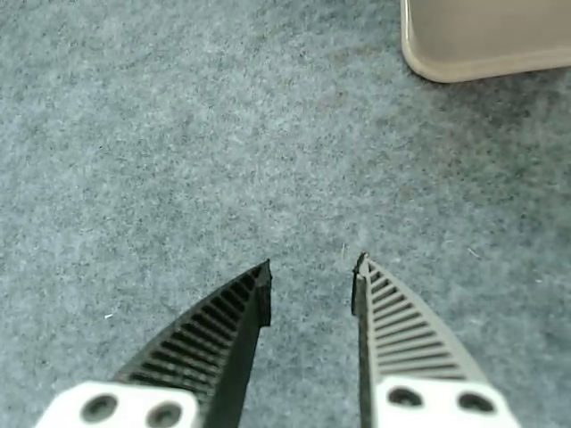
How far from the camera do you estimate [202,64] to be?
0.182 m

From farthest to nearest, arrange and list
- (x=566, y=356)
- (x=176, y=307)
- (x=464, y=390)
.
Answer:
(x=176, y=307) → (x=566, y=356) → (x=464, y=390)

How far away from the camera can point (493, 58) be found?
0.439 ft

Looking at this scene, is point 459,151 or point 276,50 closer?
point 459,151

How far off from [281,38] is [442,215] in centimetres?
9.9

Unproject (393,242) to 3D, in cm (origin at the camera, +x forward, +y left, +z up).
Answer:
(13.9, -3.7, -1.0)

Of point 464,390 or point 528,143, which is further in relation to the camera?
point 528,143

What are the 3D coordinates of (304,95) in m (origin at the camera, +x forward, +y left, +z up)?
(0.162, -0.008, 0.048)

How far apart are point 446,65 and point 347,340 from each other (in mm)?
101

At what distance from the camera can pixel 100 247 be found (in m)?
0.180

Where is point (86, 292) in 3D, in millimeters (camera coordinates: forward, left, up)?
(178, 87, -34)

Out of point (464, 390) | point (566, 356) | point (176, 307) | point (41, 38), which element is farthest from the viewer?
point (41, 38)

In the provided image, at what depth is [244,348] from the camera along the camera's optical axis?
0.344 feet

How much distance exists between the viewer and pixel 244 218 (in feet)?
0.523

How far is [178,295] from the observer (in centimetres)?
16.2

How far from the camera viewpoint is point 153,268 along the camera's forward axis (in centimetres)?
16.8

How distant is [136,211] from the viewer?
0.582 feet

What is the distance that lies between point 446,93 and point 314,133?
49 mm

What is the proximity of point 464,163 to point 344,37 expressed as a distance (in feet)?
0.228

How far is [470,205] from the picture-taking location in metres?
0.134

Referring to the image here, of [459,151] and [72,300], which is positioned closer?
[459,151]

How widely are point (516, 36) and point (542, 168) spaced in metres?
0.042

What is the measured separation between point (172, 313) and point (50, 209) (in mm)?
87
